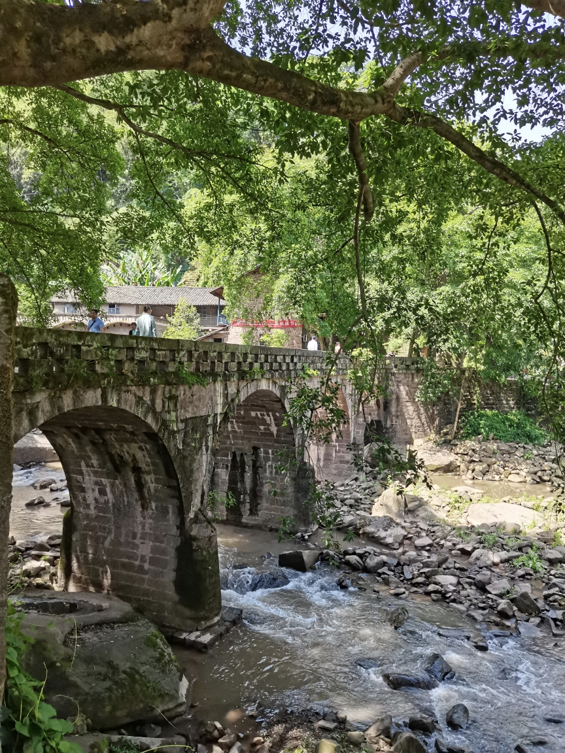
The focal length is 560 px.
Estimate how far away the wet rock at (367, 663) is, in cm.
915.6
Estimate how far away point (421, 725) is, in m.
7.457
